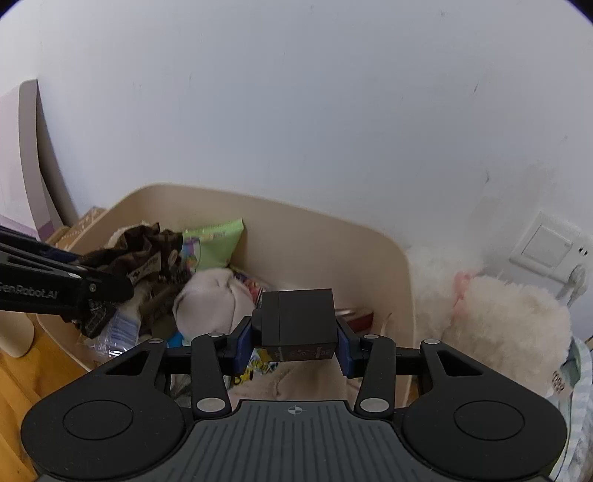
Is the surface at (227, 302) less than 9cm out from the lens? No
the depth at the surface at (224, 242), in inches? Estimated at 10.8in.
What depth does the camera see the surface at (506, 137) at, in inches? Roughly 7.9in.
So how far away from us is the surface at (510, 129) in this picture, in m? Its depth is about 0.194m.
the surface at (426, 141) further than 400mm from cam No
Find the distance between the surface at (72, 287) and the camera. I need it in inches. About 5.2in from the camera.
